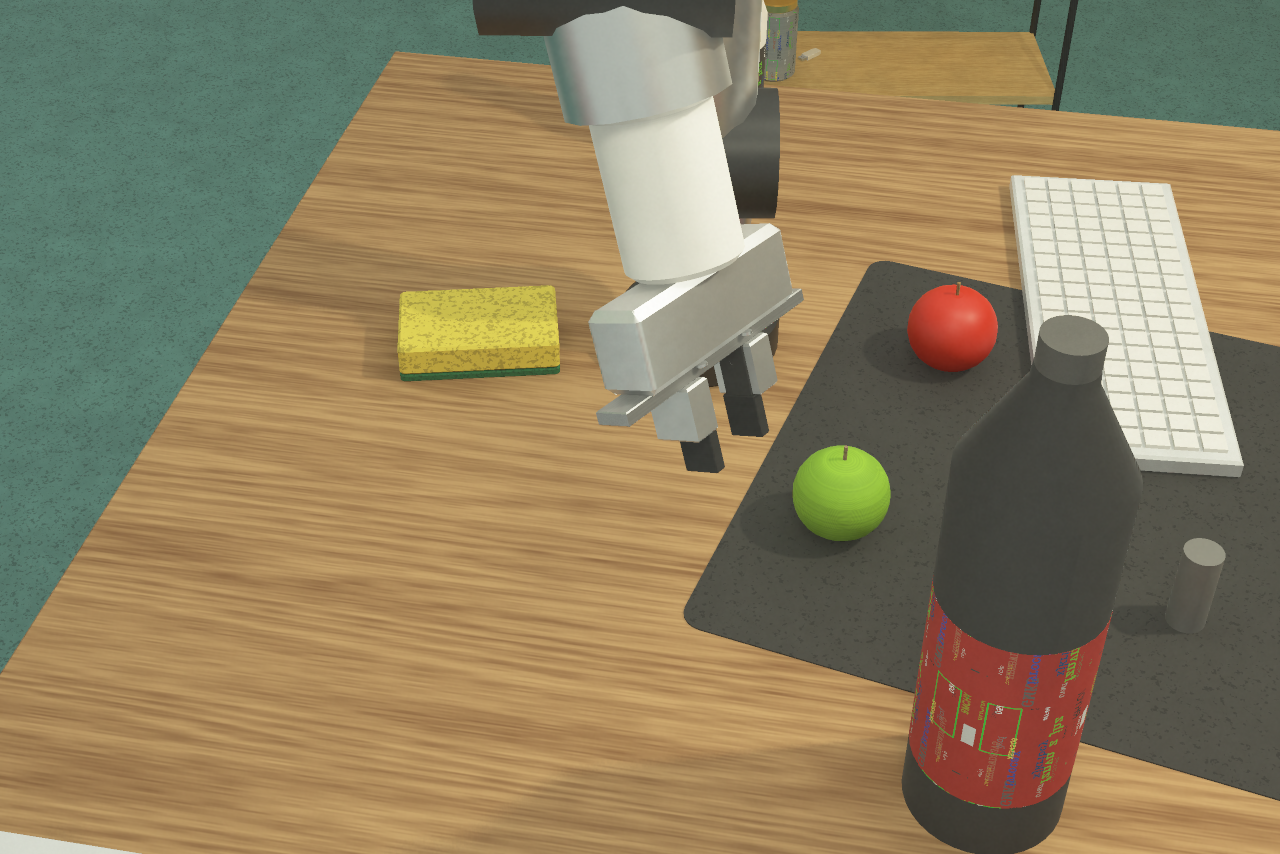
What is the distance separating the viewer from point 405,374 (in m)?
1.223

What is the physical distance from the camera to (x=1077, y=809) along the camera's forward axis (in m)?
0.934

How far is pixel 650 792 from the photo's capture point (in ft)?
3.090

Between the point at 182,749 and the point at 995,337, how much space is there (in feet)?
2.031

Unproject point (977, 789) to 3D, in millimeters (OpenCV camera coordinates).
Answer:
(173, 186, 879)

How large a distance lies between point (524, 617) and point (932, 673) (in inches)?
11.20

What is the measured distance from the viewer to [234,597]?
1.058 meters

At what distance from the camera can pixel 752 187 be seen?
112.8cm

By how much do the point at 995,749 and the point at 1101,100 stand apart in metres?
2.673

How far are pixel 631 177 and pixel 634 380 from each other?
7.8cm

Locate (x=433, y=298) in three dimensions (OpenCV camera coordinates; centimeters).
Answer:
(-15.2, -9.4, 125.7)

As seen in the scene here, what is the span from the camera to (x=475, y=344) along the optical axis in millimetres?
1213

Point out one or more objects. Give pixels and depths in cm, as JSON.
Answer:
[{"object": "sponge", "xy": [478, 333], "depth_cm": 122.3}, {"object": "bottle", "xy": [1021, 600], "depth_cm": 79.1}]

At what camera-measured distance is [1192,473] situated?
45.09 inches

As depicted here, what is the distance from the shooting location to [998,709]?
2.752 feet

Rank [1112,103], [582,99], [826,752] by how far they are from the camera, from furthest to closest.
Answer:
[1112,103]
[826,752]
[582,99]

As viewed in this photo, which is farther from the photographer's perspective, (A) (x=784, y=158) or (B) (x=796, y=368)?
(A) (x=784, y=158)

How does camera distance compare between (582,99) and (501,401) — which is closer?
(582,99)
